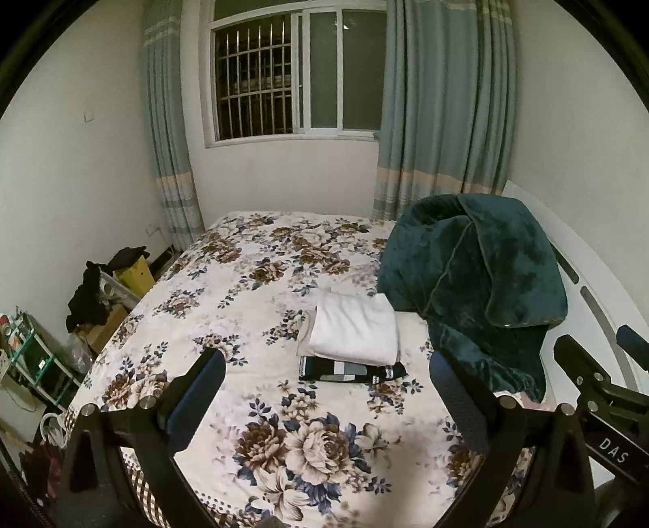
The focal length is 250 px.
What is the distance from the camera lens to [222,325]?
894mm

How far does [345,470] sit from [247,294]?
0.785 meters

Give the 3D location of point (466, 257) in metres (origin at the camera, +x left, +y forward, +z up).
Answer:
(-0.557, 0.874, 0.067)

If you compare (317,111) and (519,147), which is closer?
(519,147)

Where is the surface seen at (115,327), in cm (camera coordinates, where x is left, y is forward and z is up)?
(144.9, 122.5, -36.0)

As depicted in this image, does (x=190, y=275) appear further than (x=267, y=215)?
No

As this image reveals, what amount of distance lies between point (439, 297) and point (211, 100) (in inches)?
83.16

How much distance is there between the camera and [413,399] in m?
0.671

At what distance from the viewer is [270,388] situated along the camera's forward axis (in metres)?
0.702

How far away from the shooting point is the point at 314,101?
147.7cm

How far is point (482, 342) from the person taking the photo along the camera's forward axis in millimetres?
751

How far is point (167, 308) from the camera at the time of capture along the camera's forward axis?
94.5 centimetres

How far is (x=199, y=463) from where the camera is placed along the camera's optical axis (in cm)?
47.5

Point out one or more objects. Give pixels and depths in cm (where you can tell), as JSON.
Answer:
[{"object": "folded black-and-grey striped garment", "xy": [348, 370], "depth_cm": 69.1}, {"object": "dark green plush blanket", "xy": [474, 284], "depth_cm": 83.8}, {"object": "folded white garment", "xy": [354, 329], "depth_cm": 67.6}, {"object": "barred window", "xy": [295, 77]}, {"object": "floral bedspread", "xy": [259, 284], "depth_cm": 108.4}]

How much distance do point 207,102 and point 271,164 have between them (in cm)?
82.0

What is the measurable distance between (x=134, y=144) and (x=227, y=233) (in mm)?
1309

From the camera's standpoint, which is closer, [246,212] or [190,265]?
[190,265]

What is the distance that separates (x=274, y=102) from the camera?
62.07 inches
